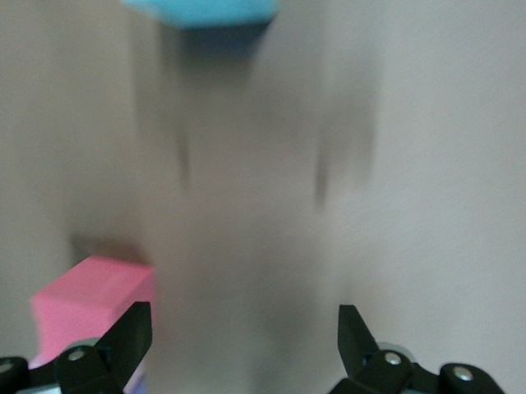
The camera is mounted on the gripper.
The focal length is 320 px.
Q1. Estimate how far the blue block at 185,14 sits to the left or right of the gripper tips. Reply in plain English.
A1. Maybe 3.5 cm to the left.

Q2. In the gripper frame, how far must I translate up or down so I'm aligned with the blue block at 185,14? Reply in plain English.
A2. It's 16.6 cm up.

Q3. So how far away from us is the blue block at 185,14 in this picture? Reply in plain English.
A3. 17.9 cm.

